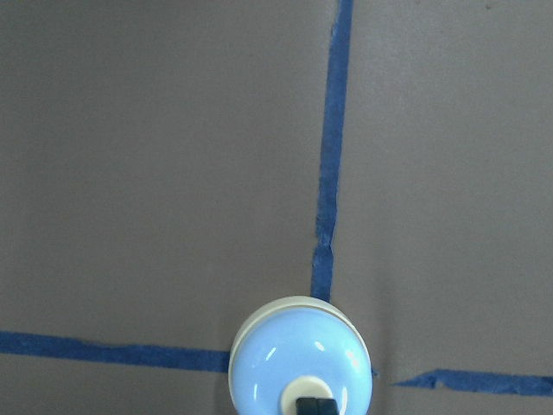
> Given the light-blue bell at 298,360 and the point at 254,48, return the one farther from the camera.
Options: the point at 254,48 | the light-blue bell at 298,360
the point at 254,48
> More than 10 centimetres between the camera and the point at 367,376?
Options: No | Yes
Yes
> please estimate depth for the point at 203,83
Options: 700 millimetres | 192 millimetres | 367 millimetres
192 millimetres
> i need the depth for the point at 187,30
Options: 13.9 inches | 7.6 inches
7.6 inches
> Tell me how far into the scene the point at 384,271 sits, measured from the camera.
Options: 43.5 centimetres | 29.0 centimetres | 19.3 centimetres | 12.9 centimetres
19.3 centimetres
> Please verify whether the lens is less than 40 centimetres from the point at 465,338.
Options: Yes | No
Yes
